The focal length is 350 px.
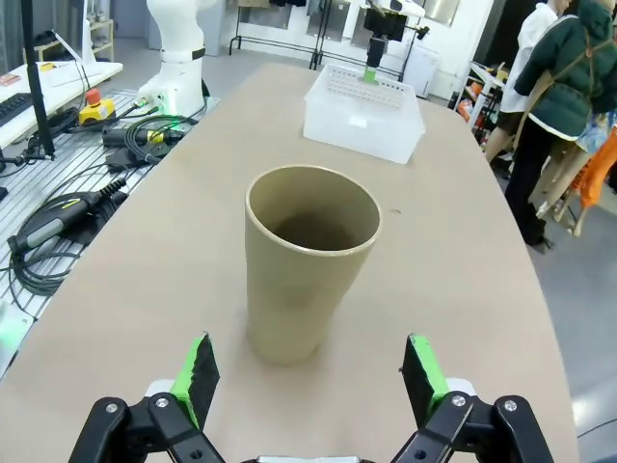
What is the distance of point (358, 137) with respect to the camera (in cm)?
58.4

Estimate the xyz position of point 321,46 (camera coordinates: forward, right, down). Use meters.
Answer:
(3.401, 0.131, -2.126)

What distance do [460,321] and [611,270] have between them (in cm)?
283.6

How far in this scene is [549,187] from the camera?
6.209ft

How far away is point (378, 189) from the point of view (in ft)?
1.72

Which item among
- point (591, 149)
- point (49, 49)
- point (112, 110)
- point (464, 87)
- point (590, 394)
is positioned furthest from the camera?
point (464, 87)

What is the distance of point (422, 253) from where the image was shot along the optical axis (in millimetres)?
441

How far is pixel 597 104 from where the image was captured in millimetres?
1330

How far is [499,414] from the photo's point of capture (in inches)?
3.15

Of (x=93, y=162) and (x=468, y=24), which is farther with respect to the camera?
(x=468, y=24)

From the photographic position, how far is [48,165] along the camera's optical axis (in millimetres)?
645

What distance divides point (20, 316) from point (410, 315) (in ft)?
1.76

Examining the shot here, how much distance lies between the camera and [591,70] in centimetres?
119.4

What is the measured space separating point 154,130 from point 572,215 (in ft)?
10.36

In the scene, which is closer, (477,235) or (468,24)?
(477,235)

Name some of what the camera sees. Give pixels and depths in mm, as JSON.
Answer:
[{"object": "white basket", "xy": [365, 116], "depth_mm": 550}, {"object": "table", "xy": [463, 290], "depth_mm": 404}, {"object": "tan cup", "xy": [310, 261], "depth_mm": 188}]

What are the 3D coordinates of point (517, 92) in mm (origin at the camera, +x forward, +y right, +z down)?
(1663, 1208, -879)

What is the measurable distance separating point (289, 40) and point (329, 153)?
3639 millimetres
